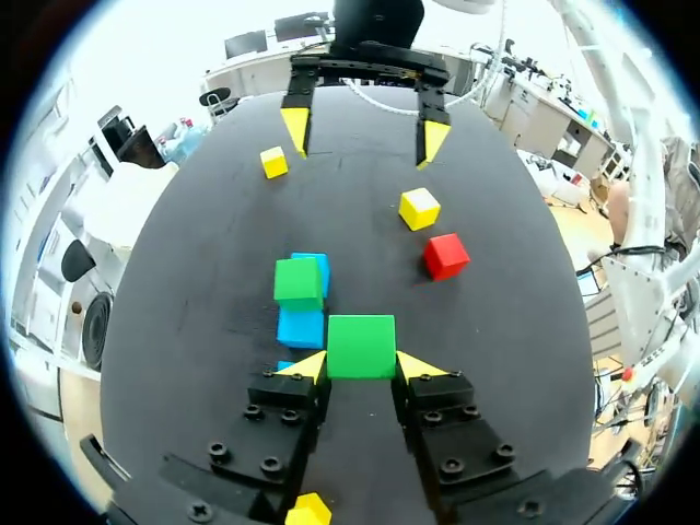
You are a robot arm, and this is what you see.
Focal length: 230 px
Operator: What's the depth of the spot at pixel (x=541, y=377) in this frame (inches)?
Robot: 6.5 in or so.
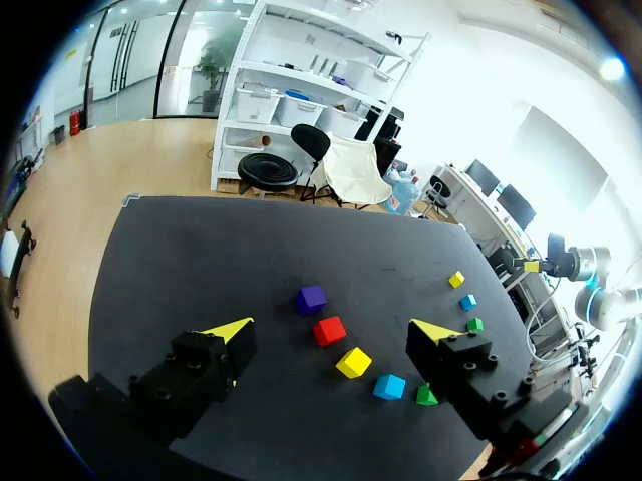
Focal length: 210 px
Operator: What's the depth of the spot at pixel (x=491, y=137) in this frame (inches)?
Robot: 90.8 in or so.
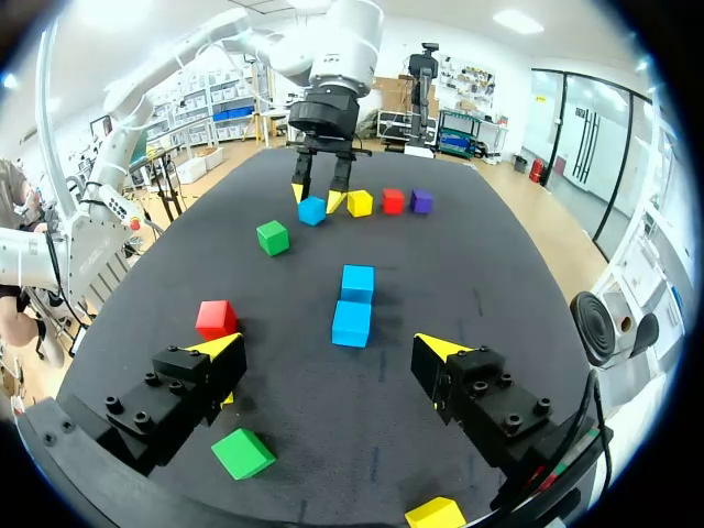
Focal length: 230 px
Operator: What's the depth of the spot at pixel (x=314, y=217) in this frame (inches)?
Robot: 13.2 in or so.
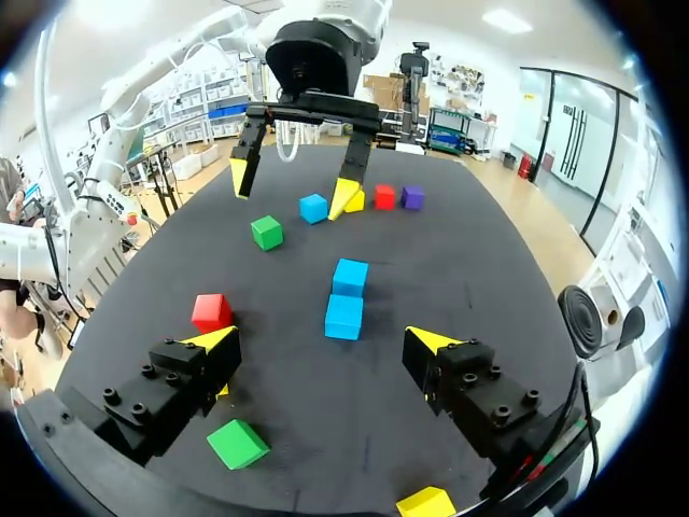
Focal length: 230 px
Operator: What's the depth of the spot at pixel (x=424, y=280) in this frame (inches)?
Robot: 10.0 in or so.
